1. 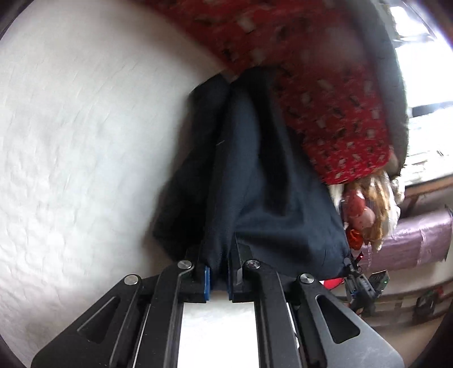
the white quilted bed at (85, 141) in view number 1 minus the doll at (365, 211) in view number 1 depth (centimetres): -55.4
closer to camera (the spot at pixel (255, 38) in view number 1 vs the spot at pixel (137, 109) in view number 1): spot at pixel (137, 109) in view number 1
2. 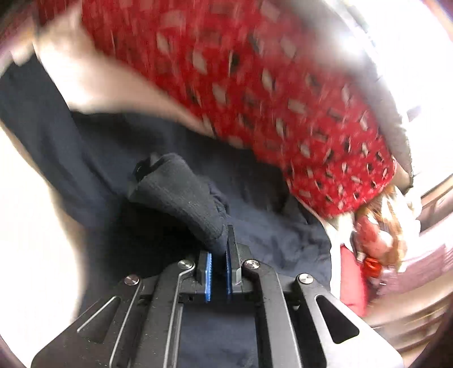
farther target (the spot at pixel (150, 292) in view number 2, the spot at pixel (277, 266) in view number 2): spot at pixel (277, 266) in view number 2
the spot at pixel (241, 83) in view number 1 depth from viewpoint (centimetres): 19.3
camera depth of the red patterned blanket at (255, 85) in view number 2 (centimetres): 26.2
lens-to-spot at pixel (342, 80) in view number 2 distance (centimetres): 21.3
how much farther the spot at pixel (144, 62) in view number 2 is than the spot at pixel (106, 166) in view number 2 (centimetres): 8.5
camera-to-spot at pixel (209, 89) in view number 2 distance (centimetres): 28.1
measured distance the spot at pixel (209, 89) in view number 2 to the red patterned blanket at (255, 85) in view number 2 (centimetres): 8.2
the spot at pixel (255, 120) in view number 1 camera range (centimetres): 17.6
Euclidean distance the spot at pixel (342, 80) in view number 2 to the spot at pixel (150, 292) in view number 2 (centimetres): 38.1
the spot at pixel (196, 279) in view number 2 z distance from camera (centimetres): 7.5
